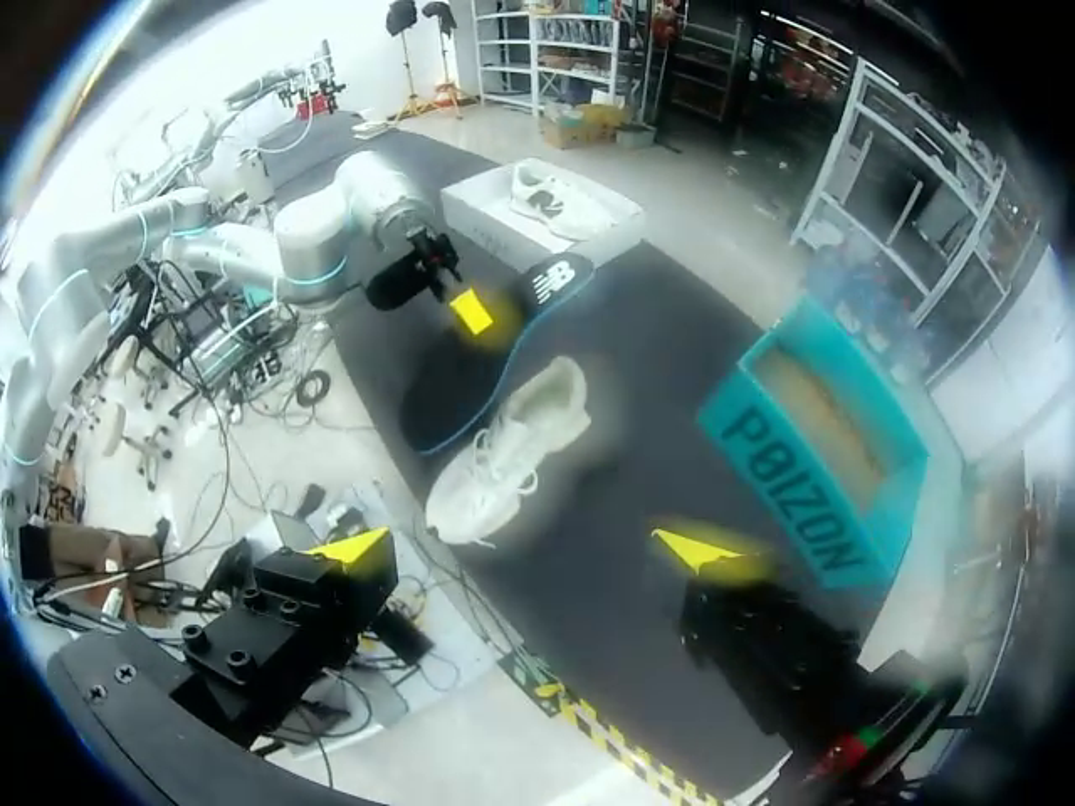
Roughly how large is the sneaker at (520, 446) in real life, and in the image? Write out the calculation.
True span ~ 27.7 cm
Edges: (439, 536), (584, 377)
Apparent span = sqrt((584 - 439)**2 + (536 - 377)**2) = 215 px
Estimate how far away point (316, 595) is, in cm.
6.3
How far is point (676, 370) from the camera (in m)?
0.572
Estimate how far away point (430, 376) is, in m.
0.578
